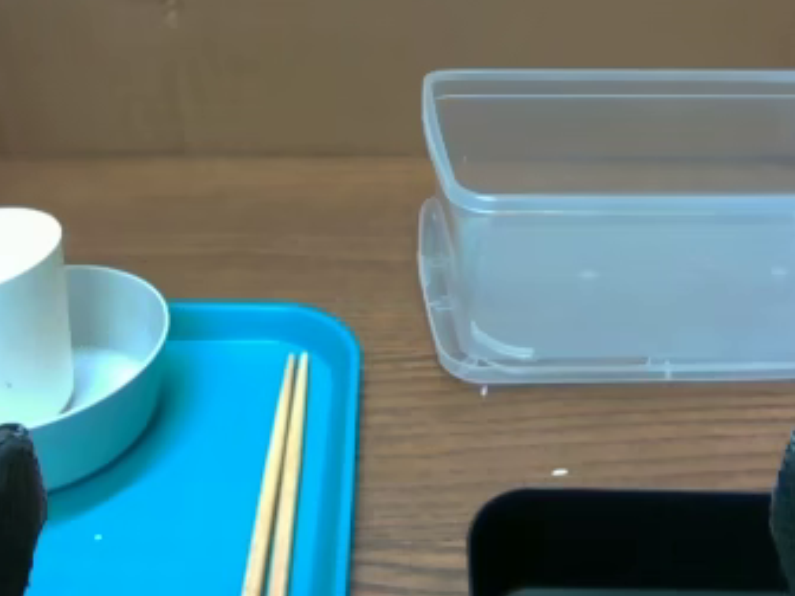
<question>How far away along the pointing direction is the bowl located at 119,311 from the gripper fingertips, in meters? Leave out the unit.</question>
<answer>0.247</answer>
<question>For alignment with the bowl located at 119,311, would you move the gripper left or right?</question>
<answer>left</answer>
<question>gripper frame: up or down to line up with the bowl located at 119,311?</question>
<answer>down</answer>
